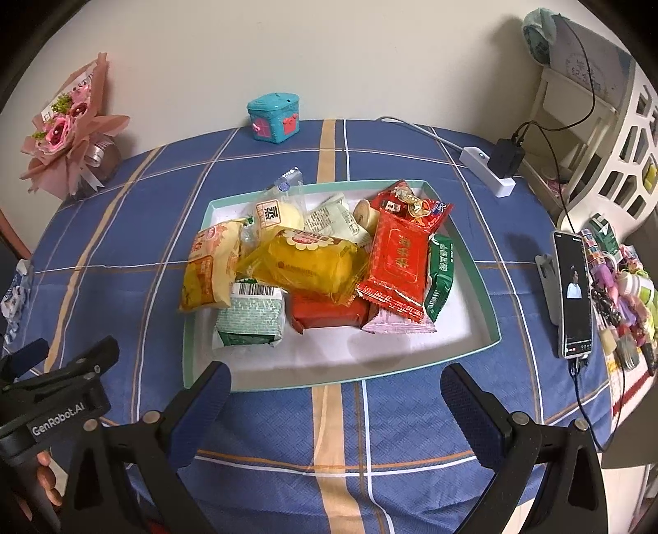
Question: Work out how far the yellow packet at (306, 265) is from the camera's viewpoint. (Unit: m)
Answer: 0.192 m.

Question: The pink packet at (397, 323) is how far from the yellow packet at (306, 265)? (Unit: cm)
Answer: About 8.9 cm.

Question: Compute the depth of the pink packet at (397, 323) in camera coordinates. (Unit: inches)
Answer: Somewhere near 8.2 in.

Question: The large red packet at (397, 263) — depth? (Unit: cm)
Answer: The depth is 20.9 cm.

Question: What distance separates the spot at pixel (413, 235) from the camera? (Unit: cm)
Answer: Approximately 24.1 cm.

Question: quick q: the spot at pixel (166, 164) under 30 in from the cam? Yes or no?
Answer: Yes

